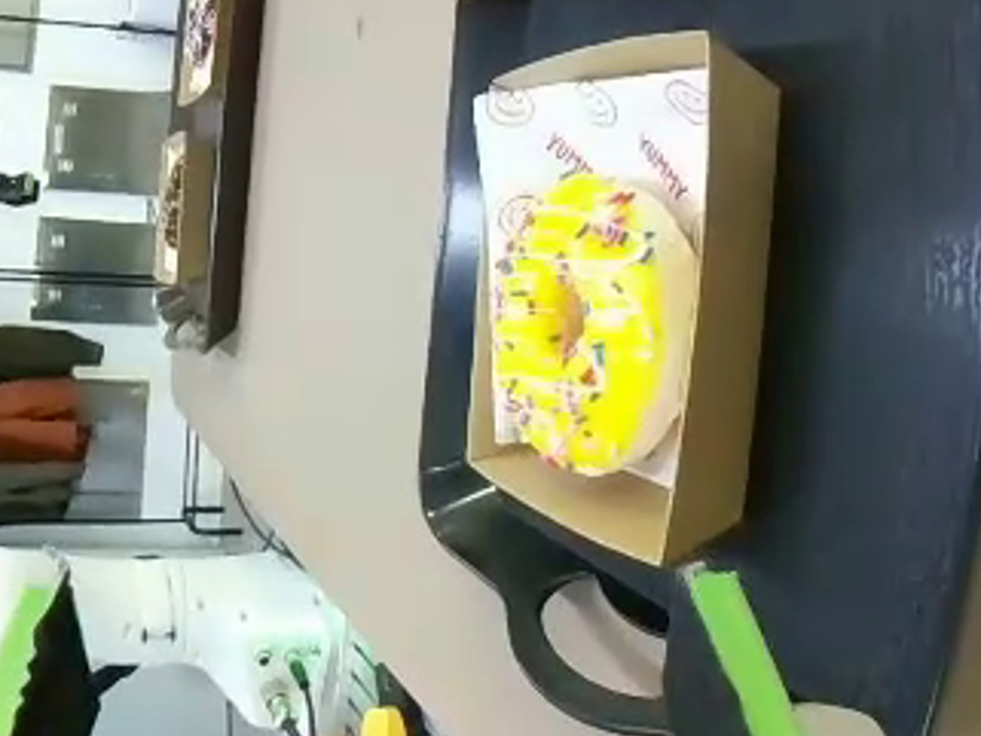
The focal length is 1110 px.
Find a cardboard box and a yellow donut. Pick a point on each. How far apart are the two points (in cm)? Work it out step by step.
Cardboard box: at (637, 517), depth ≈ 33.6 cm
Yellow donut: at (597, 285), depth ≈ 32.4 cm
Difference across the image ≈ 7.5 cm
Depth difference = 33.6 - 32.4 = 1.2 cm
Straight-line distance = sqrt(difference across the image^2 + depth difference^2) = sqrt(7.5^2 + 1.2^2) = 7.6 cm
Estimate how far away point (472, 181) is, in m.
0.44
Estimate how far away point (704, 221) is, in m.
0.29
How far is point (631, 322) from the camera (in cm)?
31.0
